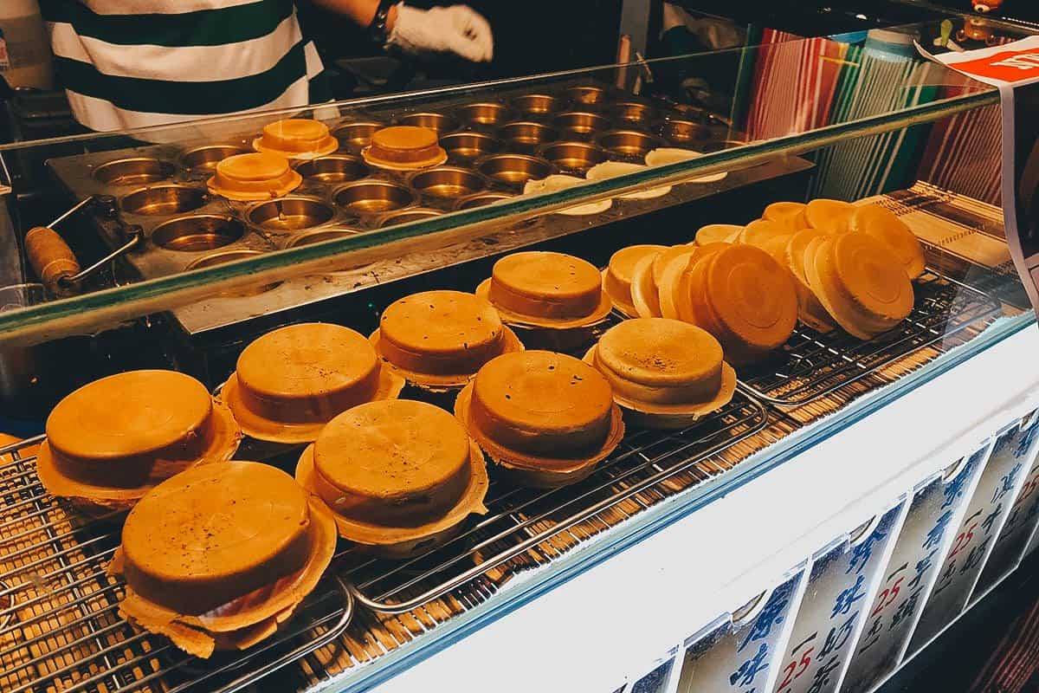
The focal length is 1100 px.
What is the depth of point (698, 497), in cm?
53.5
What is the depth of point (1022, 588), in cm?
84.0
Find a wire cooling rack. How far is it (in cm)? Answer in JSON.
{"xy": [551, 511], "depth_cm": 51.7}
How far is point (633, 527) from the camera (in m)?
0.513
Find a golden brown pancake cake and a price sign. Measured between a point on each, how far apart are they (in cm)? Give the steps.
Golden brown pancake cake: pixel (222, 555), depth ≈ 43.5 cm
Price sign: pixel (973, 536), depth ≈ 72.5 cm
Gap across the image ≈ 42.0 cm
Depth gap = 72.5 - 43.5 = 29.0 cm
Distance = √(gap across the image² + depth gap²) = √(42.0² + 29.0²) = 51.0 cm
